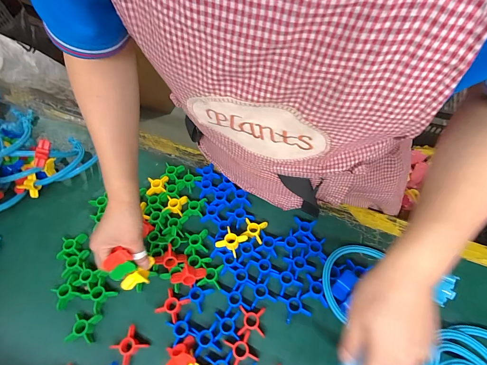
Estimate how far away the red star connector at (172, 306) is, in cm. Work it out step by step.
Edge pixels: (189, 298), (173, 323)
Real size ~ 4.7 cm
Size in pixels = sqrt((189 - 173)**2 + (323 - 298)**2) = 30 px
Focal length ~ 270 px
Depth = focal length * real size / size in pixels = 270 * 4.7 / 30 = 42.3 cm
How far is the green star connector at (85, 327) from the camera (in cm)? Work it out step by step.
Edge pixels: (64, 340), (102, 315)
Real size ~ 6.9 cm
Size in pixels = sqrt((102 - 64)**2 + (340 - 315)**2) = 45 px
Depth = focal length * real size / size in pixels = 270 * 6.9 / 45 = 41.4 cm
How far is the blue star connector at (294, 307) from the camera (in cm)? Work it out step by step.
Edge pixels: (280, 295), (288, 322)
Real size ~ 4.4 cm
Size in pixels = sqrt((288 - 280)**2 + (322 - 295)**2) = 28 px
Depth = focal length * real size / size in pixels = 270 * 4.4 / 28 = 42.4 cm
